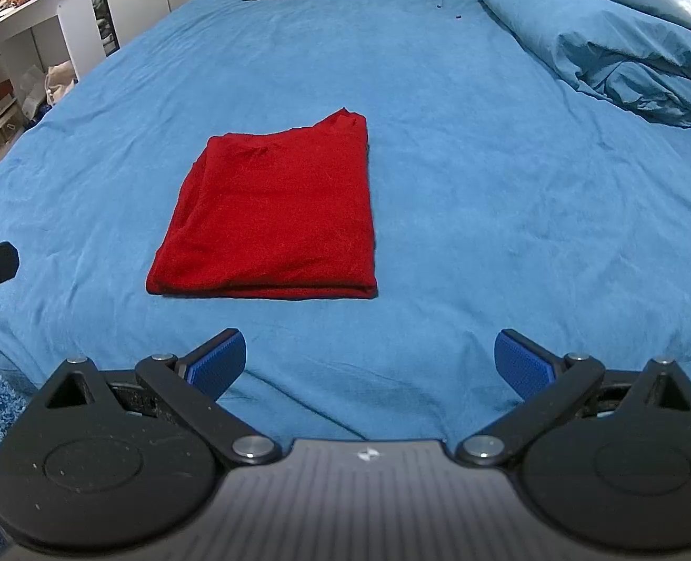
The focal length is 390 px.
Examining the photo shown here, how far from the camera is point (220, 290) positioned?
1.128ft

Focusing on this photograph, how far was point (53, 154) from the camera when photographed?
53.5cm

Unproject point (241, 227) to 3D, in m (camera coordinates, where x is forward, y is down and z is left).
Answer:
(0.387, -0.053, 0.106)

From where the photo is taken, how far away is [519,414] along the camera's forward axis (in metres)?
0.067

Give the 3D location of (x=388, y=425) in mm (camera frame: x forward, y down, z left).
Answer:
(270, 106, -30)

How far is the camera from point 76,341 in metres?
0.306

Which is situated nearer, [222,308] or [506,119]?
[222,308]

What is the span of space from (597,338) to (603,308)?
0.118 ft

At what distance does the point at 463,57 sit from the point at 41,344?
87.1 centimetres

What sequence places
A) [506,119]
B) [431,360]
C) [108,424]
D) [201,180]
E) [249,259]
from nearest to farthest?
[108,424]
[431,360]
[249,259]
[201,180]
[506,119]

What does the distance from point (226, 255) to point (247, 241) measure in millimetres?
27

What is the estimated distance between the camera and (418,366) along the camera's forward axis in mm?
291

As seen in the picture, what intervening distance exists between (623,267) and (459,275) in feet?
0.612

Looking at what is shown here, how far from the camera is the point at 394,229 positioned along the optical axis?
38.8 centimetres

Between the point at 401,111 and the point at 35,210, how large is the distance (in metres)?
0.579

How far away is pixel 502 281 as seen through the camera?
1.103 feet

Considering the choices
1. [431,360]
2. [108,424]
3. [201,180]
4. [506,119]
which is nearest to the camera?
[108,424]

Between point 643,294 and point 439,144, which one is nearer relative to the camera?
point 643,294

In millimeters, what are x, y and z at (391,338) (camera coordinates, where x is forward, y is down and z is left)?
(307, 47, -37)

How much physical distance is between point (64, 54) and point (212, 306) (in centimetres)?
126.4

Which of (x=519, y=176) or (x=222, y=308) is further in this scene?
(x=519, y=176)

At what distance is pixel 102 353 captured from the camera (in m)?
0.299

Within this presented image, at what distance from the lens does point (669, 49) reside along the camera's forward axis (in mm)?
489
